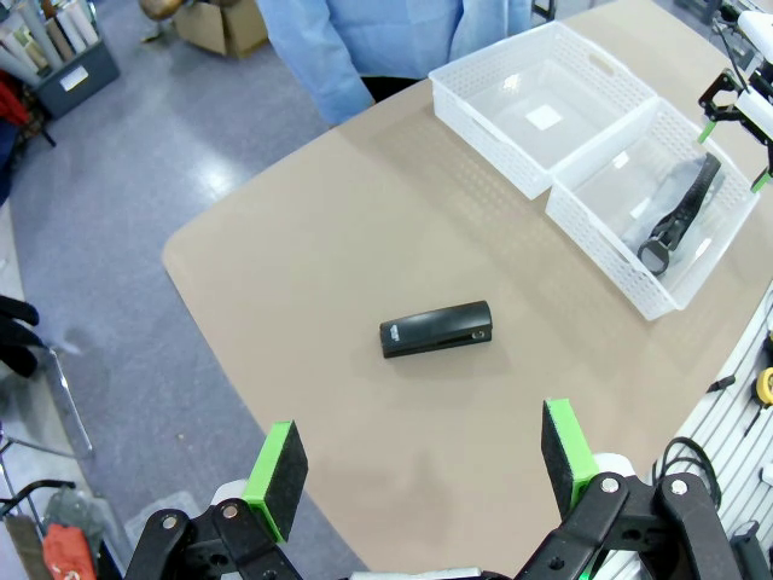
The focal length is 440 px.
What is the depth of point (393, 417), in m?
0.446
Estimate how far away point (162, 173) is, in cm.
175.2
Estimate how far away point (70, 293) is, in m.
1.536
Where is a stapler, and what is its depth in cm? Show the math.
Pixel: (437, 329)
Edges: (381, 340), (490, 320)
Size in pixels = √((490 - 381)² + (340 - 320)²) = 111 px
Real size ≈ 11.2 cm
Depth = focal length · real size / size in pixels = 440 · 11.2 / 111 = 44.4 cm
